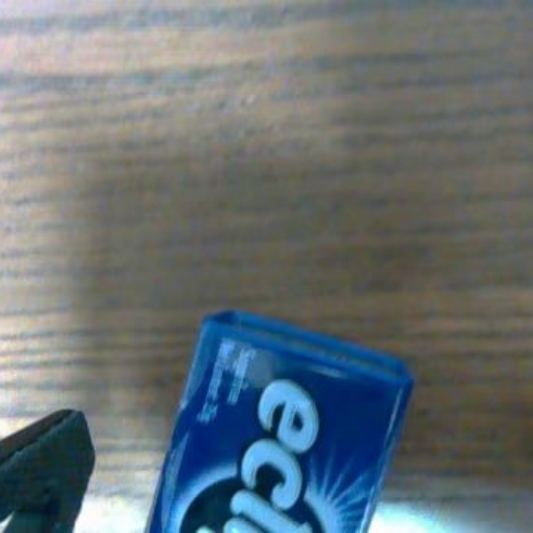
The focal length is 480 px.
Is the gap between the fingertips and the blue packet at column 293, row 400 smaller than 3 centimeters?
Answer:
Yes.
